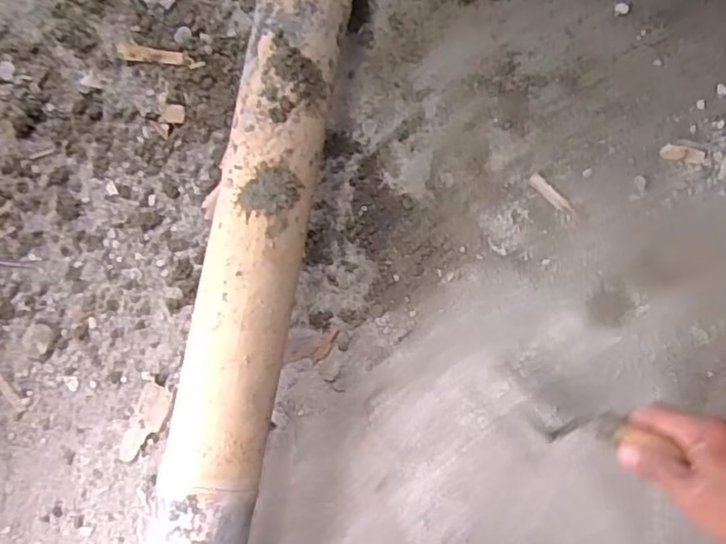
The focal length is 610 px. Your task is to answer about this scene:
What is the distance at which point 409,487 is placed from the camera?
0.55 metres

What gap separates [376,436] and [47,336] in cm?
30.9

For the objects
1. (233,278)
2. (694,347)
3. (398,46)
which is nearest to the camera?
(233,278)

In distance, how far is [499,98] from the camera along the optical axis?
1.928 feet

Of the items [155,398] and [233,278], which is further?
[155,398]

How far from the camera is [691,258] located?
1.814 feet

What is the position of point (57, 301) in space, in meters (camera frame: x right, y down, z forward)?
(-0.274, 0.030, 0.590)

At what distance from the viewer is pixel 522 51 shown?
1.945ft

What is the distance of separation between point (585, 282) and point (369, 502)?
0.942 ft

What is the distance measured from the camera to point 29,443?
580 mm

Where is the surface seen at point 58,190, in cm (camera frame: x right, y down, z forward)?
(-27.3, -7.2, 60.1)

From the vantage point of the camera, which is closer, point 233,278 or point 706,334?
point 233,278

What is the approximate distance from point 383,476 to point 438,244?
0.22 meters

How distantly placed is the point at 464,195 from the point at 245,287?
23.5 cm

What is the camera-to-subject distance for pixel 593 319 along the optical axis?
0.56 meters

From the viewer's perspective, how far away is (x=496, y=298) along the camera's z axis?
566 millimetres

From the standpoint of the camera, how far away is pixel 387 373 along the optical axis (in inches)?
22.20

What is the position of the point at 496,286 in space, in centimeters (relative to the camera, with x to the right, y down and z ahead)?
(12.8, 1.4, 56.8)

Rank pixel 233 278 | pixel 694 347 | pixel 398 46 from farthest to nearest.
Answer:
pixel 398 46
pixel 694 347
pixel 233 278

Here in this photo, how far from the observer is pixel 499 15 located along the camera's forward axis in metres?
0.60

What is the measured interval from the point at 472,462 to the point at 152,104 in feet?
1.46

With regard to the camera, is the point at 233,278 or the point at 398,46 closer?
the point at 233,278

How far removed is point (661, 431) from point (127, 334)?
0.47 metres
